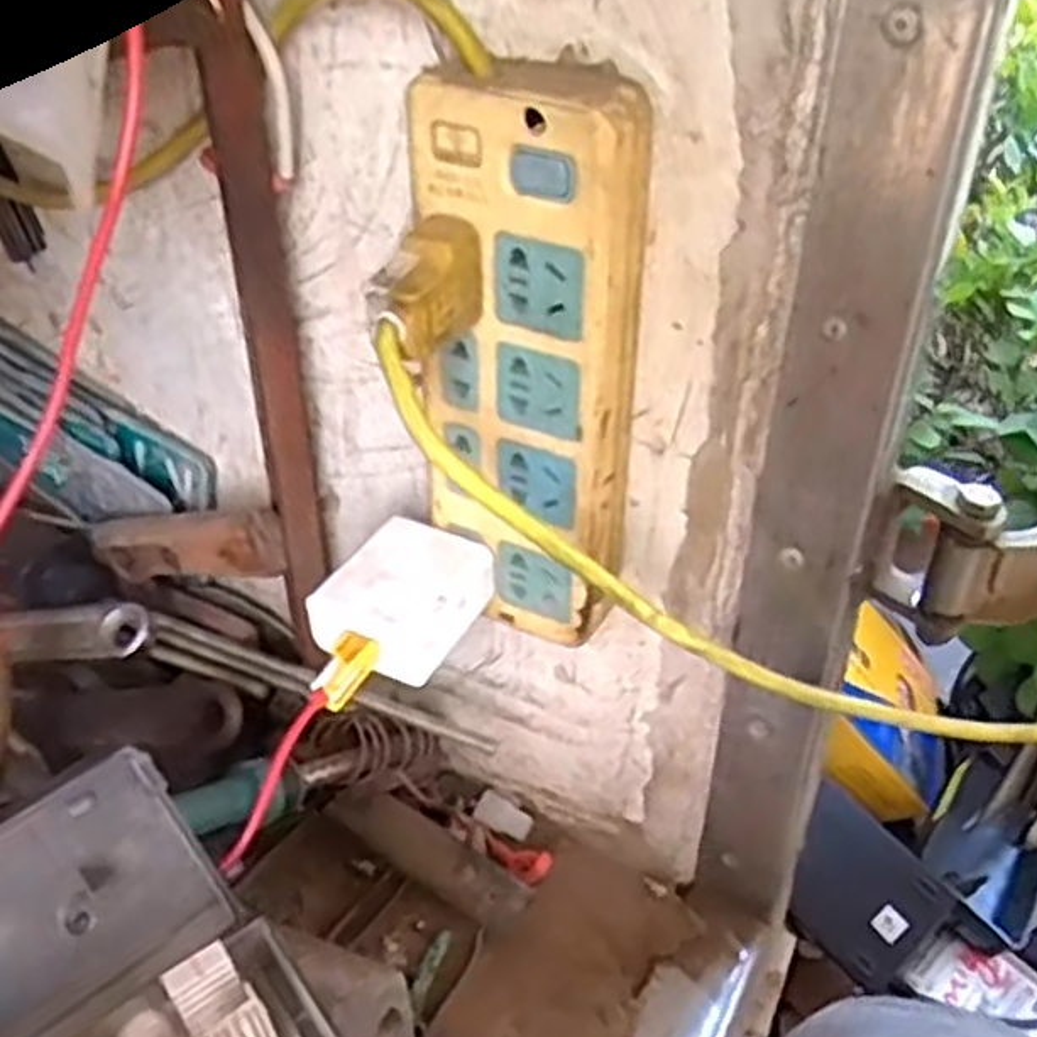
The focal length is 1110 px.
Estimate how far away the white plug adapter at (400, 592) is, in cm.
45.8
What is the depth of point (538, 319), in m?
0.406
